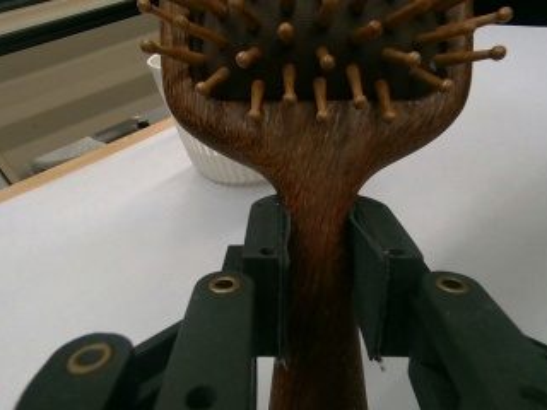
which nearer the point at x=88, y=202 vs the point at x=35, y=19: The point at x=88, y=202
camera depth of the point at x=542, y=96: 327 millimetres
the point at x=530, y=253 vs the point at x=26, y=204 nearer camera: The point at x=530, y=253
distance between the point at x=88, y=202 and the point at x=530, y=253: 344 millimetres
